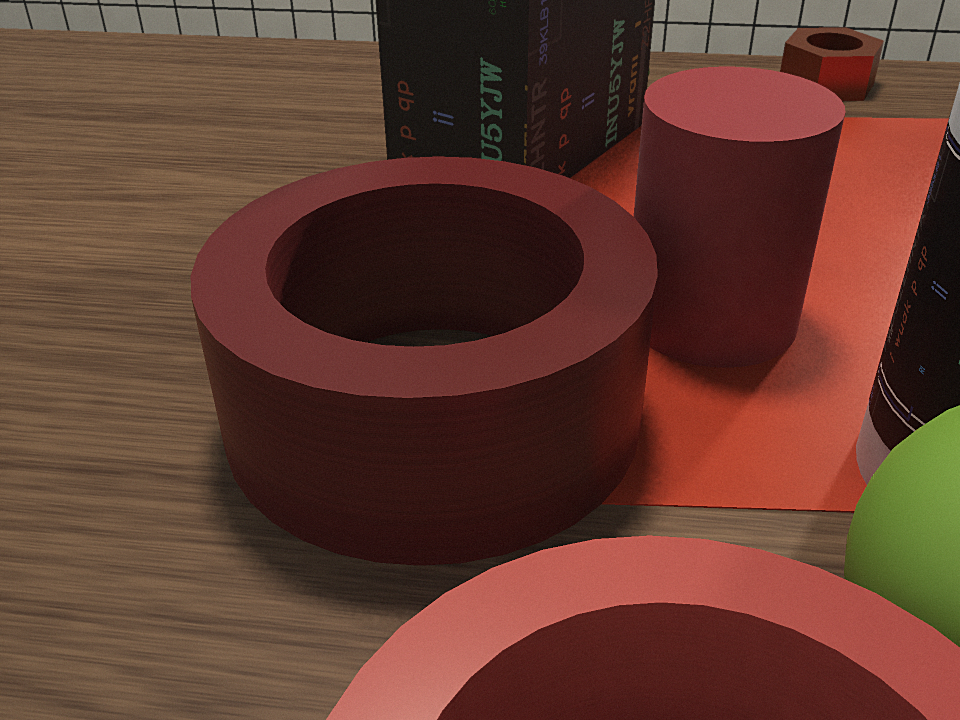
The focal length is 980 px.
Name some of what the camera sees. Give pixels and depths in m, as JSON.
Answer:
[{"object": "nut", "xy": [832, 65], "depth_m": 0.425}]

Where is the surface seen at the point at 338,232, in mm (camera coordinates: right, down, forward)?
(-38, -34, 264)

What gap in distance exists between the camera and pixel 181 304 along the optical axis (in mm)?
308

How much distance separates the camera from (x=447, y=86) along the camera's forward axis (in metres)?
0.34

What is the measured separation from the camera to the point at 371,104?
0.44m

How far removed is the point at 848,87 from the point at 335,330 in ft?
0.91

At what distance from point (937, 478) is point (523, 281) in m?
0.14

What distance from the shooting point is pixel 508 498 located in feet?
0.70

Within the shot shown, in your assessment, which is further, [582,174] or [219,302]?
[582,174]

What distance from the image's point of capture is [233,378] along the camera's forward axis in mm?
210

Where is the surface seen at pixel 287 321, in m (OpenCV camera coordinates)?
(-0.042, -0.008, 0.213)

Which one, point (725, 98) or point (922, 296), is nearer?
point (922, 296)

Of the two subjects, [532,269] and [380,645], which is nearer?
[380,645]

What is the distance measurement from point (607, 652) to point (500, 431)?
5.6 cm

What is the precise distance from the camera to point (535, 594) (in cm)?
15.2

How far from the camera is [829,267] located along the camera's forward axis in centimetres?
32.1

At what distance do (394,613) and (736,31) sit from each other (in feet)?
2.32

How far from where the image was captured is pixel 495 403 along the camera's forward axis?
0.641 ft
